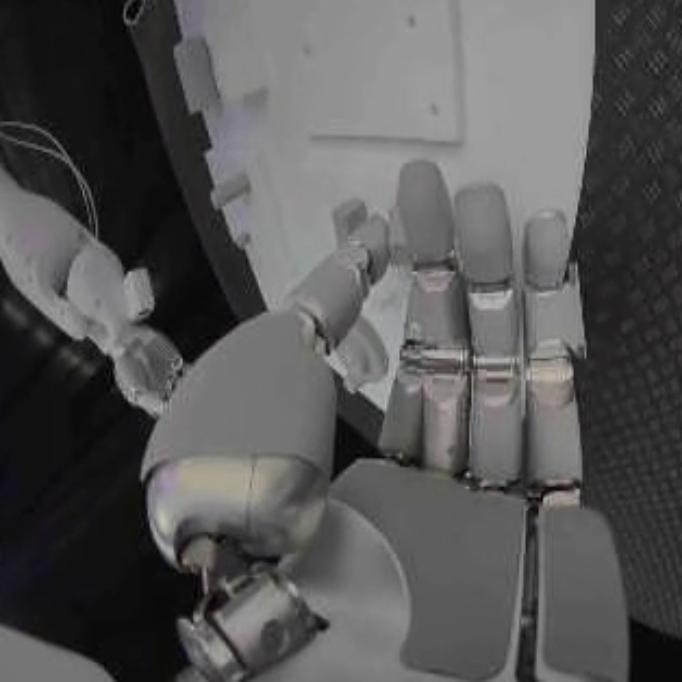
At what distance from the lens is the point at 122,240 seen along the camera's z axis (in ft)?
2.98

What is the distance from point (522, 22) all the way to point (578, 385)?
13.6 cm

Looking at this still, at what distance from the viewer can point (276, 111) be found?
0.602 feet

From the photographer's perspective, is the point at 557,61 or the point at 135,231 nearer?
the point at 557,61

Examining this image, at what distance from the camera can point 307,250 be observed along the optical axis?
0.25m

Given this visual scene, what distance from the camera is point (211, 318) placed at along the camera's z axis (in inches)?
50.21

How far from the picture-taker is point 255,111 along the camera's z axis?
0.668ft

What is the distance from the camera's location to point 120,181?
80.3 centimetres

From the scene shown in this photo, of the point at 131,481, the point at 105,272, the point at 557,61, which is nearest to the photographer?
the point at 557,61

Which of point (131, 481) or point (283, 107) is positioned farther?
point (131, 481)

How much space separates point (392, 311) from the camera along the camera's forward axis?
20.3 cm

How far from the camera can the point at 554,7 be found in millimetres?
51

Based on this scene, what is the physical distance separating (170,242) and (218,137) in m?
0.96

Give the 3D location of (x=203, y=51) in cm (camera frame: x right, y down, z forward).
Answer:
(-13.5, -20.8, 20.3)

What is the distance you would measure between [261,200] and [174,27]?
24.4 cm

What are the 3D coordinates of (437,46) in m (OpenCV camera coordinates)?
(0.034, -0.086, 0.082)

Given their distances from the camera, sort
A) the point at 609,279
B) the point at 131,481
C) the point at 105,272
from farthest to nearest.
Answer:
the point at 131,481, the point at 105,272, the point at 609,279

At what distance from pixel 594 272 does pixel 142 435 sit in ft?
4.47

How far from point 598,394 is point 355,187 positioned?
0.16m

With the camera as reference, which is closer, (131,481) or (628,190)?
(628,190)

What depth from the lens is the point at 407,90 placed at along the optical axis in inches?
3.97

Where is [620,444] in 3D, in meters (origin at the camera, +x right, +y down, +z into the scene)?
(0.149, 0.052, 0.112)

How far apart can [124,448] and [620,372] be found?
1430 mm
